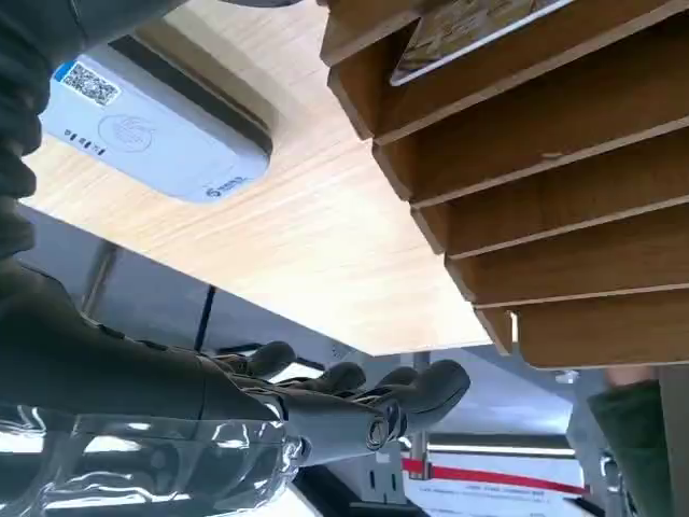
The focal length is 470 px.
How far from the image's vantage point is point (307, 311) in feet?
1.883

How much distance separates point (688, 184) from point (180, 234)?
1.243 ft

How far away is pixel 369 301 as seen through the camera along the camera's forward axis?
52.8 cm

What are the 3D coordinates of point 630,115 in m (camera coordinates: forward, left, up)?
(0.117, -0.073, 0.037)

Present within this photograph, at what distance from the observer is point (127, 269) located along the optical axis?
8.715 feet

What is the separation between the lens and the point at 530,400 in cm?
467.4

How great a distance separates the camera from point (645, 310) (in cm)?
16.3

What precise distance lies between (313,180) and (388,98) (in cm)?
17.9

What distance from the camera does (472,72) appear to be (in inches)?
5.07

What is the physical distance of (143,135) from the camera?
0.825 feet

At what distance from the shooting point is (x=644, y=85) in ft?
0.389

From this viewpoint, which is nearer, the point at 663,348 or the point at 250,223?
the point at 663,348

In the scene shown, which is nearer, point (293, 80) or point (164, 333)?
point (293, 80)

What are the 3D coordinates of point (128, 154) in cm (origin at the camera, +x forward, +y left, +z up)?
(26.9, 12.4, 6.0)

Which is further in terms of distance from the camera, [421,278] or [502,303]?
[421,278]

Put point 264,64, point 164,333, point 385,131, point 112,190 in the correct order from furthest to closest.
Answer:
point 164,333, point 112,190, point 264,64, point 385,131

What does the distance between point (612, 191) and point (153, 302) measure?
3.296m

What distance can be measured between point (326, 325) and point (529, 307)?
44.6 centimetres

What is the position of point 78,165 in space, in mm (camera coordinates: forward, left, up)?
(335, 192, 67)

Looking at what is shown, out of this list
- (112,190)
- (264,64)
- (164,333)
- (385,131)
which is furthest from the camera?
(164,333)

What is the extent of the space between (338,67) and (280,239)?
28.2 centimetres

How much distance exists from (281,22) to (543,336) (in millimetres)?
179

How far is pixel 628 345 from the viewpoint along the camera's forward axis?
0.162m
